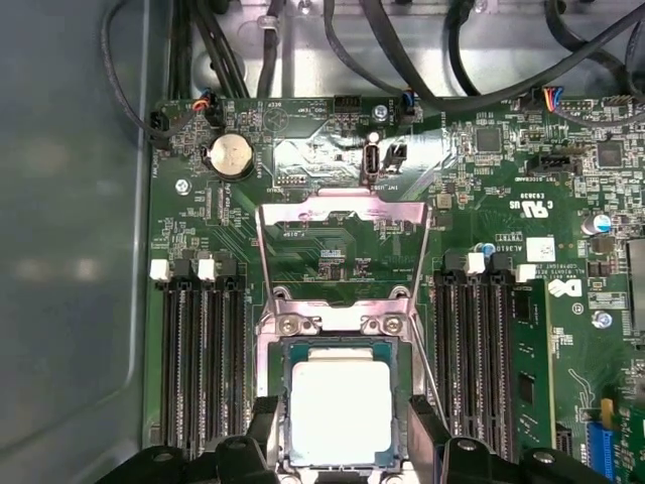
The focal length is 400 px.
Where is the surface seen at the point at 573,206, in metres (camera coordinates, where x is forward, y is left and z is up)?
(0.188, -0.120, 0.019)

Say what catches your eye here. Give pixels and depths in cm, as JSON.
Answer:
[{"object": "cpu", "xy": [340, 408], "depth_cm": 17.3}]

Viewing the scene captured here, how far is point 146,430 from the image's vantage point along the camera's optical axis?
0.180 meters

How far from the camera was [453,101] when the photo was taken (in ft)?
0.594

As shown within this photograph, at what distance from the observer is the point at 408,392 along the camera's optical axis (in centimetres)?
17.8

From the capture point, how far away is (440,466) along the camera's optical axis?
102mm

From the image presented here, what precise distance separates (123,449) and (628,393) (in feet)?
0.739

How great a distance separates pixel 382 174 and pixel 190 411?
14.0 cm

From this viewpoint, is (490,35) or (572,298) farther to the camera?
(490,35)

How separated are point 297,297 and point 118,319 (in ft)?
0.252

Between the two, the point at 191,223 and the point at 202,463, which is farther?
the point at 191,223

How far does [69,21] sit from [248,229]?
0.102 meters

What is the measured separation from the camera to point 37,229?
120 mm

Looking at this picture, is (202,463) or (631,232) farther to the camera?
(631,232)

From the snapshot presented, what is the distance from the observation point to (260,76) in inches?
8.27

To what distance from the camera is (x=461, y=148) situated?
0.191 meters

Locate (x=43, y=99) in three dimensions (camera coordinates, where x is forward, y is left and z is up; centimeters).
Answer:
(12.3, 8.6, 4.6)

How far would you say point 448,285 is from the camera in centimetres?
18.0
